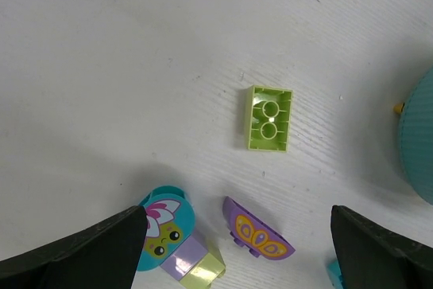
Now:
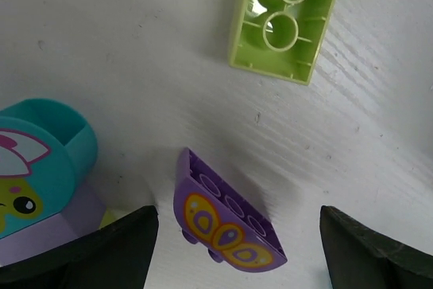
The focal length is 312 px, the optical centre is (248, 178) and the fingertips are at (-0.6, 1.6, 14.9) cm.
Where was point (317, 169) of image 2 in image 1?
[302, 198]
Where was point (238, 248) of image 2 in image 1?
[266, 245]
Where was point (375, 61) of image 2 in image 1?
[320, 134]
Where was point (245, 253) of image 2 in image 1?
[270, 247]
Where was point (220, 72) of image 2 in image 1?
[242, 153]
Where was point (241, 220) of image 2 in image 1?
[266, 227]
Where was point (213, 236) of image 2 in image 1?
[252, 239]
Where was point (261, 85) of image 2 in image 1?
[263, 157]
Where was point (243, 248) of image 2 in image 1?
[269, 244]
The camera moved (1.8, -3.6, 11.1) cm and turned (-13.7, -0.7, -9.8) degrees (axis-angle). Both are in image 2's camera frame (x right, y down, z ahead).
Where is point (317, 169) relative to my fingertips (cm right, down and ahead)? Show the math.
In image 1: (302, 198)
Lens distortion: small
Without the rotation = (302, 198) rotated by (13.7, 0.7, 9.8) degrees = (309, 133)
Parallax in y = 133 − 169 = -36 px
Pixels from centre = 133 − 178 = -45 px
Depth = (focal length × move down − pixels from centre × move ahead) ÷ parallax = (312 × (-3.6) − (-45) × 11.1) ÷ (-36) = (-1123.2 − (-499.5)) ÷ (-36) = -623.7 ÷ (-36) = 17.3 cm
Right of the camera = (x − centre x) × depth ÷ focal length = (317 − 248) × 17.3 ÷ 312 = 3.8 cm
Down from the camera = (y − centre y) × depth ÷ focal length = (169 − 178) × 17.3 ÷ 312 = -0.5 cm
Offset = (right, down, depth) − fingertips = (3.8, -0.5, 17.3) − (-0.6, 1.6, 14.9) = (4.4, -2.1, 2.4) cm
Between the fingers? no
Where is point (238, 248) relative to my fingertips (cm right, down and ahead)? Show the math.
In image 1: (266, 245)
Lens distortion: small
Without the rotation = (266, 245) rotated by (13.7, 0.7, 9.8) degrees = (264, 172)
Parallax in y = 172 − 248 = -76 px
Pixels from centre = 172 − 178 = -6 px
Depth = (focal length × move down − pixels from centre × move ahead) ÷ parallax = (312 × (-3.6) − (-6) × 11.1) ÷ (-76) = (-1123.2 − (-66.6)) ÷ (-76) = -1056.6 ÷ (-76) = 13.9 cm
Right of the camera = (x − centre x) × depth ÷ focal length = (238 − 248) × 13.9 ÷ 312 = -0.4 cm
Down from the camera = (y − centre y) × depth ÷ focal length = (248 − 178) × 13.9 ÷ 312 = 3.1 cm
Offset = (right, down, depth) − fingertips = (-0.4, 3.1, 13.9) − (-0.6, 1.6, 14.9) = (0.2, 1.5, -1.0) cm
Between the fingers? yes
